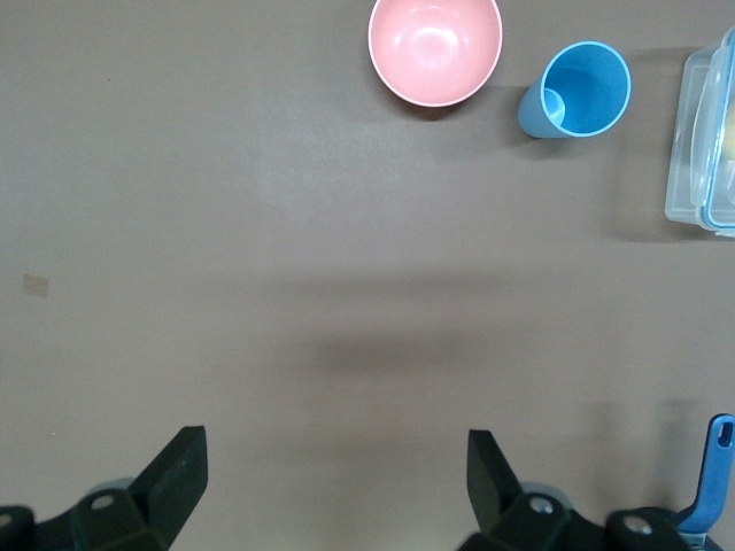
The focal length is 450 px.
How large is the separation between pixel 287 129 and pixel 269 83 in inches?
2.12

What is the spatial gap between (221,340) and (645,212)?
53.6 centimetres

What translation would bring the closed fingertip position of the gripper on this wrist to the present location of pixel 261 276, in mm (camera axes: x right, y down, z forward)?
(-120, -61, 370)

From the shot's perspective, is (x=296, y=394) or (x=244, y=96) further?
(x=296, y=394)

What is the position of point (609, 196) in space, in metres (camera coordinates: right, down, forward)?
(0.283, -0.095, 0.523)

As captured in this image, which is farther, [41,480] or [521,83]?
[41,480]

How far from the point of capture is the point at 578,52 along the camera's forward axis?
16.04 inches

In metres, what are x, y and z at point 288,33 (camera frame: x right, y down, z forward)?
(-0.091, -0.271, 0.491)

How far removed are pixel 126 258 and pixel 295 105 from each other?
0.891 feet

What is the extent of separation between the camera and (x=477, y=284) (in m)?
0.538

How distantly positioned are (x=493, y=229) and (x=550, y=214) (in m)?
0.070

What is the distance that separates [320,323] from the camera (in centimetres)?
54.4

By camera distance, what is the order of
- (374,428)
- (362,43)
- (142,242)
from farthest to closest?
(374,428)
(142,242)
(362,43)

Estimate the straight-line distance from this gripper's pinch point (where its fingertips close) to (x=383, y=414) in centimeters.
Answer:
41.8

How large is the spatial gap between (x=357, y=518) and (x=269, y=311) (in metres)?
0.303

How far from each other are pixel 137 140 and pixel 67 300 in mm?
214

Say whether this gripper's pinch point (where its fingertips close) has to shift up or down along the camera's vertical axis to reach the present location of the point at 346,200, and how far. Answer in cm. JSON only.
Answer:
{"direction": "up", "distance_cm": 15.0}

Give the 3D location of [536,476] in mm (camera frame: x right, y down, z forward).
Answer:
(219, 263, 581)

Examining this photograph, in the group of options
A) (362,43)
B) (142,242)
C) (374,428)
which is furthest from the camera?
(374,428)

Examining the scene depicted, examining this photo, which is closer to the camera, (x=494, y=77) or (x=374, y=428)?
(x=494, y=77)

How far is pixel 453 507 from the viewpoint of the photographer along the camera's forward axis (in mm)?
587

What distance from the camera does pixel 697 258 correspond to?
535 millimetres

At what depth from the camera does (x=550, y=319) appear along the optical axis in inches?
21.49

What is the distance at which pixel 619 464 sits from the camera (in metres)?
0.579

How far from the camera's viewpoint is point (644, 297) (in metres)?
0.542

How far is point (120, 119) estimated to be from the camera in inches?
19.82

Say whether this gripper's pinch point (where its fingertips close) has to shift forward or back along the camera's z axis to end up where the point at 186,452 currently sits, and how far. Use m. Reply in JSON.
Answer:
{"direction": "back", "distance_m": 0.030}
